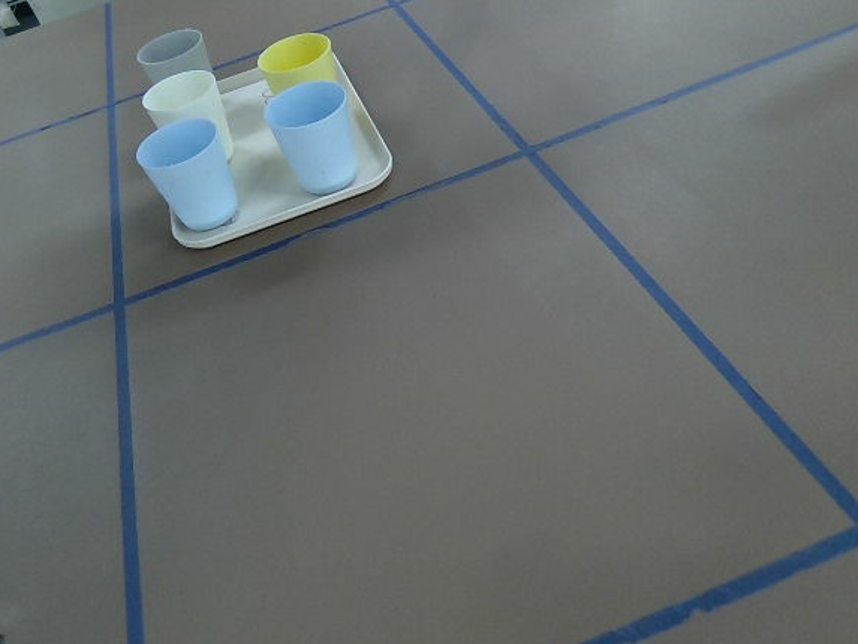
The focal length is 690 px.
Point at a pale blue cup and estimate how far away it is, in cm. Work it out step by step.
Position in the image: (180, 156)
Edge pixels: (168, 126), (217, 225)
Span in the image = √((217 - 168)² + (225 - 126)²) = 110 px
Actual span ≈ 10.2 cm
Distance = focal length · actual span / span in the image = 690 · 10.2 / 110 = 64.0 cm
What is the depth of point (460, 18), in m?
0.858
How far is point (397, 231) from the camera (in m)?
0.605
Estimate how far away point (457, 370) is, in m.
0.487
